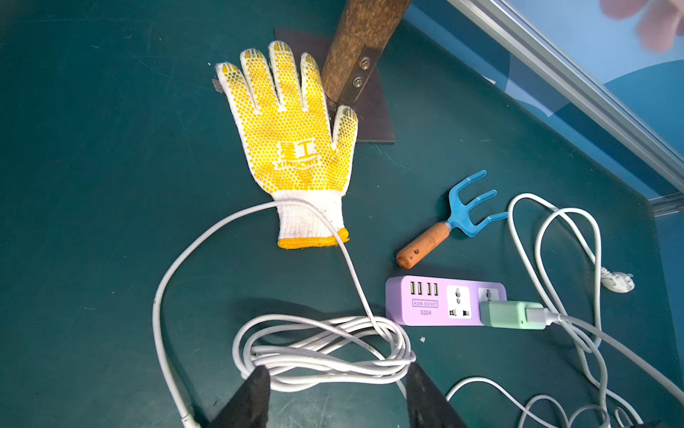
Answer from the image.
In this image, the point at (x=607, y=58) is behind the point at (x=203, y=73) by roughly 12.2 cm.
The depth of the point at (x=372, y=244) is 27.9 cm.
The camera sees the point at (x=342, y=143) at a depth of 28.0 cm.
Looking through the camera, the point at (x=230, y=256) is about 22.4 cm away.
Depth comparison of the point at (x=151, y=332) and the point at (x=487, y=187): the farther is the point at (x=487, y=187).
